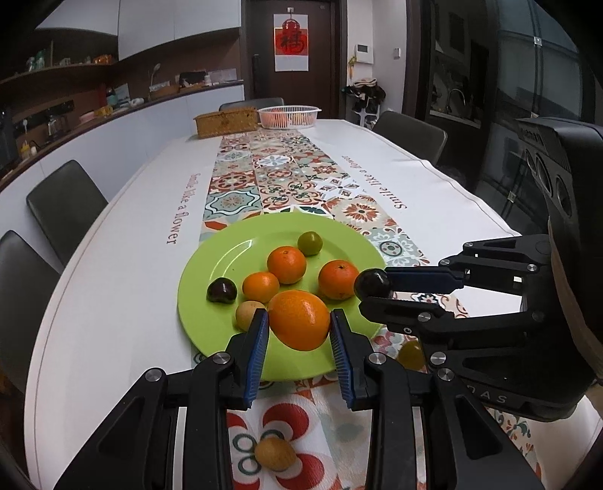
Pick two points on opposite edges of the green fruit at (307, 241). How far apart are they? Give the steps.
Actual size: about 3.0 cm
Opposite edges: (301, 234), (319, 253)
Size in the image = sqrt((319 - 301)^2 + (253 - 234)^2) = 26 px
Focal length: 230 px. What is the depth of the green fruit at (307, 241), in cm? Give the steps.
Depth = focal length * actual size / size in the image = 230 * 3.0 / 26 = 26.5 cm
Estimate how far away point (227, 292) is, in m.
0.209
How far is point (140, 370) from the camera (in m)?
0.164
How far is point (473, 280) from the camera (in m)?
0.113
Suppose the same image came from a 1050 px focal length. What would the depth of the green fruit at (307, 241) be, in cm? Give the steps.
Depth = focal length * actual size / size in the image = 1050 * 3.0 / 26 = 121.2 cm
